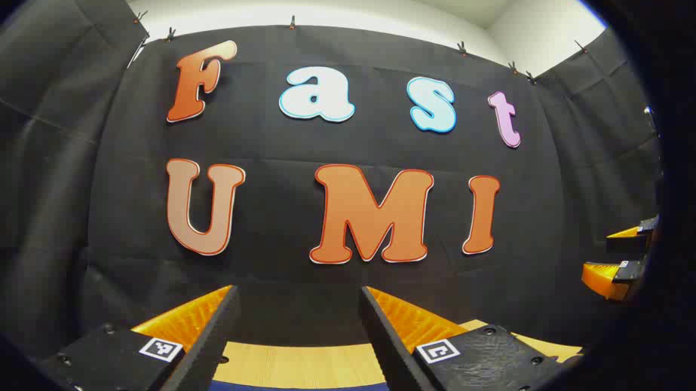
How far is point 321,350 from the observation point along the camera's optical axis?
2.425 feet

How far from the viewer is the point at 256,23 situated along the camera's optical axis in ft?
2.524

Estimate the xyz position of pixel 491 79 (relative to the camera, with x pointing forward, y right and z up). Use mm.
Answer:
(905, 743, 617)

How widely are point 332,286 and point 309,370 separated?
1.166ft

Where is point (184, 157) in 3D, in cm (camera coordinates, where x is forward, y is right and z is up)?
(62.9, -51.4, 13.6)

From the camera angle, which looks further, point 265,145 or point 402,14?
point 402,14

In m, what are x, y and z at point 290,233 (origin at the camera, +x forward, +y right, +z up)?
(0.680, -0.164, -0.126)

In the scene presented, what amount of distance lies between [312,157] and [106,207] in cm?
74.6

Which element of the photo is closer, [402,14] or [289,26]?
[289,26]

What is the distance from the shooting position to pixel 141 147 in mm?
588

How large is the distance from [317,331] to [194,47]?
4.388 feet

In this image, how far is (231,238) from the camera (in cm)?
64.2

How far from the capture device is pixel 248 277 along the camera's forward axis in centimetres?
65.3

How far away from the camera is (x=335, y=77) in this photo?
73.3 cm

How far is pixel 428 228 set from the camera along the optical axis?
0.759m

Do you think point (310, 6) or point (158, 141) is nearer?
point (158, 141)

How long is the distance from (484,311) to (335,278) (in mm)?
709

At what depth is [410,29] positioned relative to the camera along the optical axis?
3.091 feet

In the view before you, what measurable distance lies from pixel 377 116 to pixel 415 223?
1.335 feet

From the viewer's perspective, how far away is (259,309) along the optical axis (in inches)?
26.15

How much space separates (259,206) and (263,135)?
0.242 m
